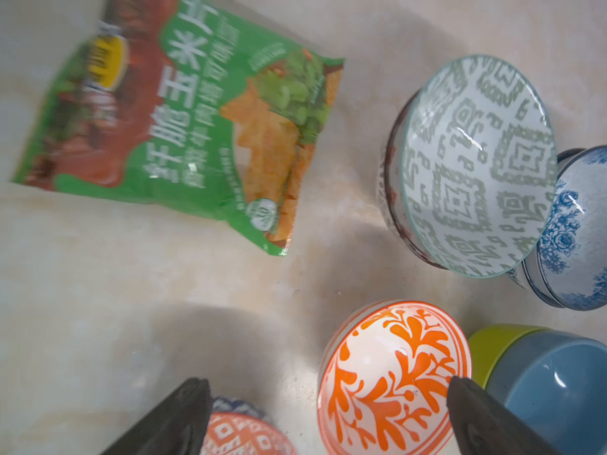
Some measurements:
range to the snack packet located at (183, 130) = 13.9 centimeters
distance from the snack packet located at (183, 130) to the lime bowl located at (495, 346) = 26.3 centimeters
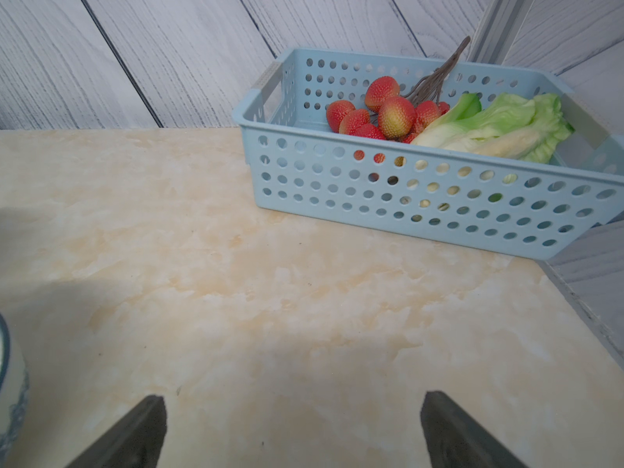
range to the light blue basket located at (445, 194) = 20.6 centimeters
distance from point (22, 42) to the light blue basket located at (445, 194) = 51.2 centimeters
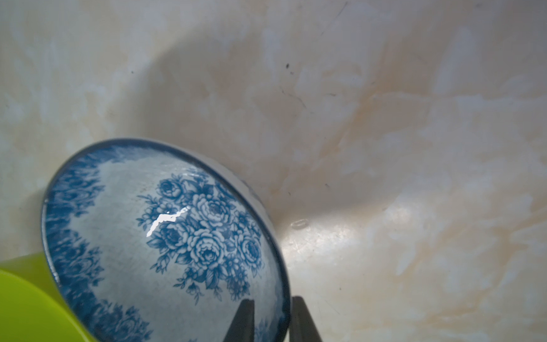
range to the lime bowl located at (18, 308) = 10.9 centimeters
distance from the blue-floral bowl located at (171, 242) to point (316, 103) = 11.4 centimeters
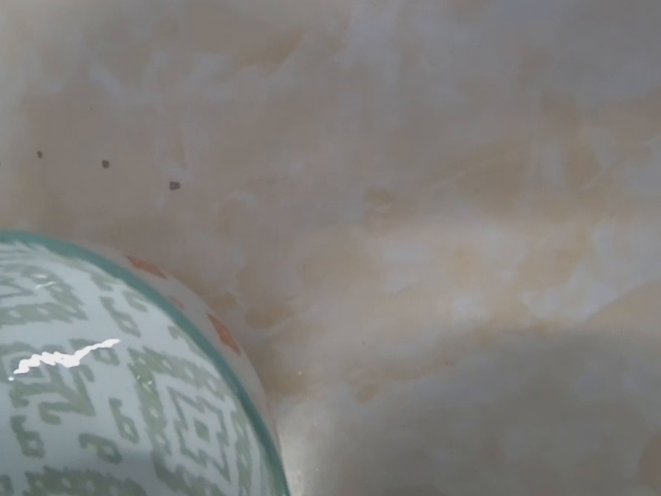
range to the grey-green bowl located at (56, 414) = 12.5 centimeters
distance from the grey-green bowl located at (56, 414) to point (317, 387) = 7.5 centimeters
